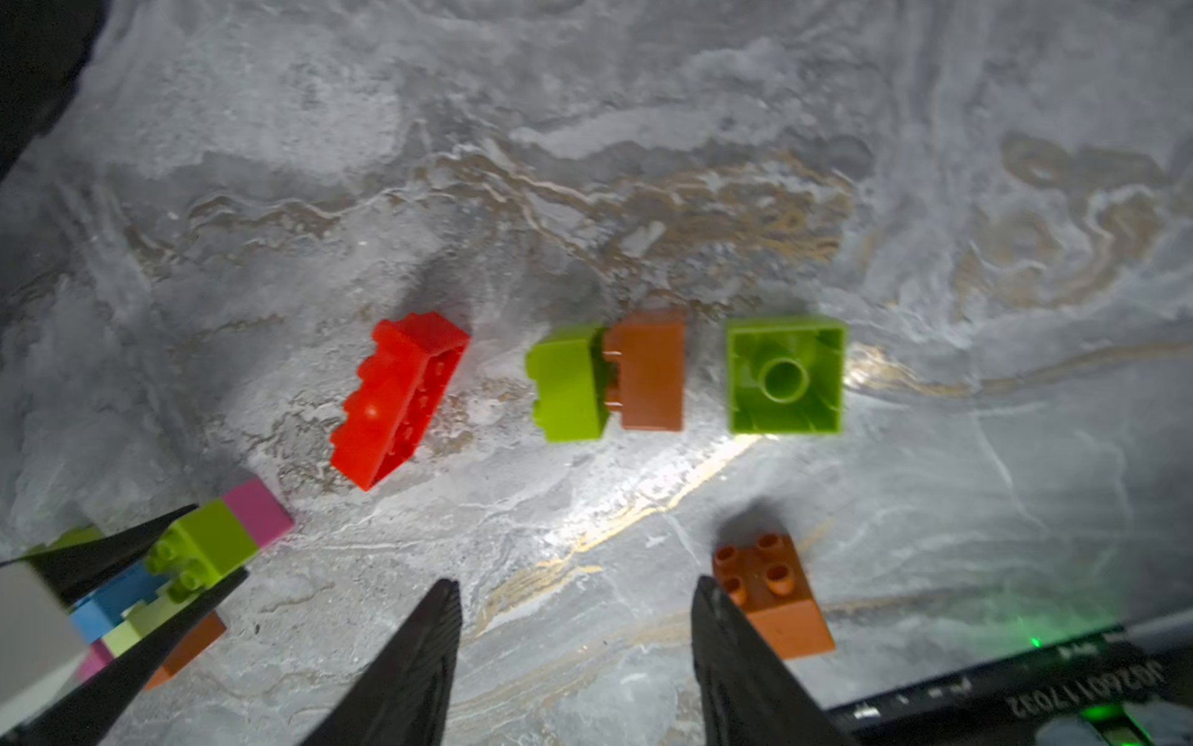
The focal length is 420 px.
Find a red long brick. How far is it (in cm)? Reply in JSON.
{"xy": [399, 396], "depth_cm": 14.5}
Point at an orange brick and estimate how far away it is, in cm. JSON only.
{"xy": [772, 601], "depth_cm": 13.6}
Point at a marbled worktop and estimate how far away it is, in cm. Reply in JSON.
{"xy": [644, 163], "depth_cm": 14.4}
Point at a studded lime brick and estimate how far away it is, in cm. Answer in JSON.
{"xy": [200, 548], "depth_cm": 18.5}
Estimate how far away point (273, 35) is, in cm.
16.6
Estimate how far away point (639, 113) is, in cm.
14.0
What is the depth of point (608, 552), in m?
0.182
